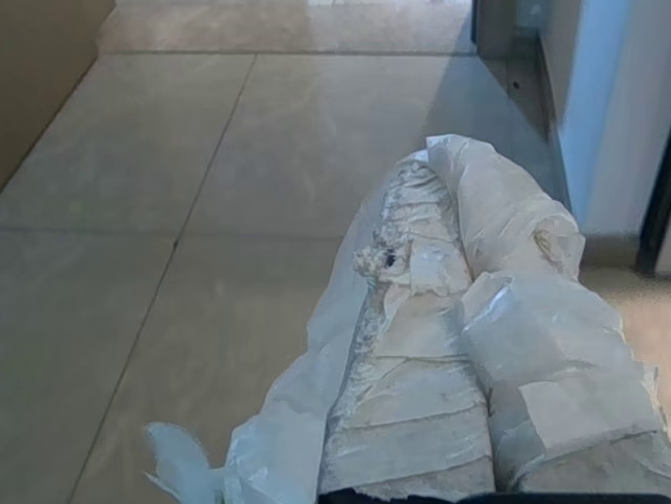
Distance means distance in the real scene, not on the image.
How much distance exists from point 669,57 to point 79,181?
110.1 cm

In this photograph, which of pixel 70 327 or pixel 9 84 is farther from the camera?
pixel 9 84

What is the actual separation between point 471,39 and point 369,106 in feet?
1.12

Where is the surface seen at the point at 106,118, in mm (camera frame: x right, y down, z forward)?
(-501, -297, 1526)

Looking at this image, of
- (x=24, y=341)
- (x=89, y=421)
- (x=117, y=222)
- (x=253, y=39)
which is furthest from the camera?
(x=253, y=39)

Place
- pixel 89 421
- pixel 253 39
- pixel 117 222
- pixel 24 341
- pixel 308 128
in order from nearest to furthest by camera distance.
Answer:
pixel 89 421, pixel 24 341, pixel 117 222, pixel 308 128, pixel 253 39

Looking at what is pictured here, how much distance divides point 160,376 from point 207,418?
0.11m

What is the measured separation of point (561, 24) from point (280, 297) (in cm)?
72.0

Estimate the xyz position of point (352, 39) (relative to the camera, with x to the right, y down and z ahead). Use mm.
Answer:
(42, -532, 1662)

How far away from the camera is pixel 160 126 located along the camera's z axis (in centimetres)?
148.8

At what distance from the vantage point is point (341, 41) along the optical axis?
5.442 feet

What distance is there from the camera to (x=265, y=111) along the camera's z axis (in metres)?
1.49

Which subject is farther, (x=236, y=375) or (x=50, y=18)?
(x=50, y=18)

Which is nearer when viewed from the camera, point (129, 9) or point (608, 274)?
point (608, 274)

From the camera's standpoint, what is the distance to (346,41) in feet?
5.43

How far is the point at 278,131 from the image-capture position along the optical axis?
1429 millimetres

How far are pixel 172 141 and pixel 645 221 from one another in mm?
954

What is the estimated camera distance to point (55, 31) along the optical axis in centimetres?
153.0

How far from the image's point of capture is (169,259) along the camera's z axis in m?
1.22

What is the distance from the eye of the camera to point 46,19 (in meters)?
1.50

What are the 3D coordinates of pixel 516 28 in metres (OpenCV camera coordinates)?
(0.415, -0.513, 1.490)

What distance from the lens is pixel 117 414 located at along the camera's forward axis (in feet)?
3.34

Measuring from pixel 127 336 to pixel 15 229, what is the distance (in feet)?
1.23
